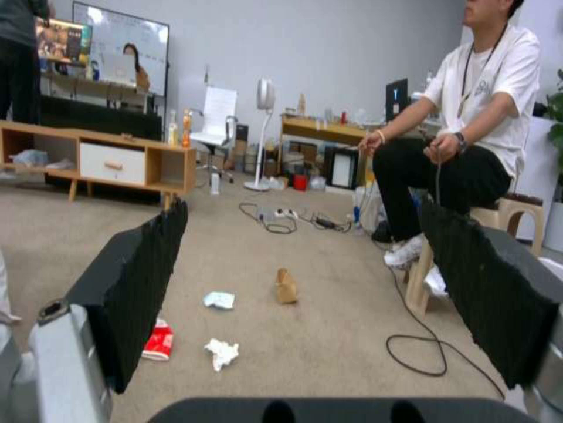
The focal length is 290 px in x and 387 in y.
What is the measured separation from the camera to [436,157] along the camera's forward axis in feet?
3.75

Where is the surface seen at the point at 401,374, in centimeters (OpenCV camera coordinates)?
(40.0, 41.9, 97.1)

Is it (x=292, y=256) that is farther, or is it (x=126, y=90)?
(x=126, y=90)

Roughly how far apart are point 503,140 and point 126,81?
3.32 meters

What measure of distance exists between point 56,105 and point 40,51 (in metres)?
1.34

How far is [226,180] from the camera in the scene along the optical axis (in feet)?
12.07

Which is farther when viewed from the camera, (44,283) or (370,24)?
(370,24)

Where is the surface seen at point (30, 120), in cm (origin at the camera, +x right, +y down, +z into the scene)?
(-231.6, -61.4, 257.7)

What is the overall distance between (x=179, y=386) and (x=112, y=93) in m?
3.14

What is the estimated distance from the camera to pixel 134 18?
4428 mm

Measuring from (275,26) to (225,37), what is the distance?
841 mm

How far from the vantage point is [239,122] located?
4.88 m

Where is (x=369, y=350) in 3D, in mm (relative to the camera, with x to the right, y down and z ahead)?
(316, 389, 1061)

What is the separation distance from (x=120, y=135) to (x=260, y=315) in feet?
5.84

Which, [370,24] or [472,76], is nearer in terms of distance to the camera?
[472,76]

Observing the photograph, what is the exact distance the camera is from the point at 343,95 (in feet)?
16.44

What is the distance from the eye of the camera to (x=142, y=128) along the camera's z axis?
2227 millimetres

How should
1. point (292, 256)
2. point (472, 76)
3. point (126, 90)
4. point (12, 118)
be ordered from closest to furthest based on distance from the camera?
point (472, 76) < point (292, 256) < point (12, 118) < point (126, 90)

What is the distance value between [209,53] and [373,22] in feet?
9.26

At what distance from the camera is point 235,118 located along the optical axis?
3.64 meters

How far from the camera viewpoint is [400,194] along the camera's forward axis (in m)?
1.46

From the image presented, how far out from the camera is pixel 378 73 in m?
5.00

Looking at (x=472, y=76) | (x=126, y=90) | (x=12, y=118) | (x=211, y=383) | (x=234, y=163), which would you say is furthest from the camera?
(x=234, y=163)
